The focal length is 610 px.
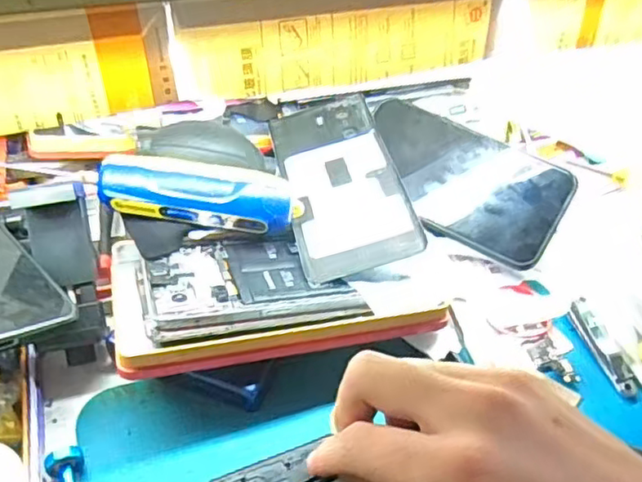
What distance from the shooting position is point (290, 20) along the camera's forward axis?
0.268 m

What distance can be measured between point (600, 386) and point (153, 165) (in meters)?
0.284

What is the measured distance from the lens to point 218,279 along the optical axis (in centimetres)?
34.7

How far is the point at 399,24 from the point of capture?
0.932ft

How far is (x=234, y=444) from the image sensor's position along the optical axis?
12.05 inches

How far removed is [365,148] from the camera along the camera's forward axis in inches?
16.25

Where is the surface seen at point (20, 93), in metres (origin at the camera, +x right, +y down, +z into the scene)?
(-0.120, -0.059, 0.245)

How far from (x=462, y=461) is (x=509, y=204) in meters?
0.226

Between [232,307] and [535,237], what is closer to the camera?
[232,307]

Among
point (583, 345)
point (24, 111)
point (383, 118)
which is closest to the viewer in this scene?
point (24, 111)

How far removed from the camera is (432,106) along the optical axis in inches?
18.92

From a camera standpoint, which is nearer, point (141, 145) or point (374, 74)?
point (374, 74)

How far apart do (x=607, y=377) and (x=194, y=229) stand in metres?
0.254

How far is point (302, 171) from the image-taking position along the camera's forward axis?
41.0 cm

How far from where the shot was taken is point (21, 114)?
24.8 centimetres

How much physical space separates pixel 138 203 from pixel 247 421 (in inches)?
5.56

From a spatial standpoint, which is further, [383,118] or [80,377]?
[383,118]

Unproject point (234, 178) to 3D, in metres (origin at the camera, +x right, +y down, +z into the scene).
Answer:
(-0.051, -0.037, 0.361)

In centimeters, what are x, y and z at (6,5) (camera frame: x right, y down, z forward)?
(-11.9, -8.9, 23.1)

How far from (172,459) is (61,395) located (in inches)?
3.01

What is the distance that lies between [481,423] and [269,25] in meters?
0.184

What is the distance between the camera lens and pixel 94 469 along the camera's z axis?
0.960ft

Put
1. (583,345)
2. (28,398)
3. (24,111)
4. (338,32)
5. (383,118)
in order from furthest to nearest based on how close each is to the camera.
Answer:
(383,118) → (583,345) → (28,398) → (338,32) → (24,111)
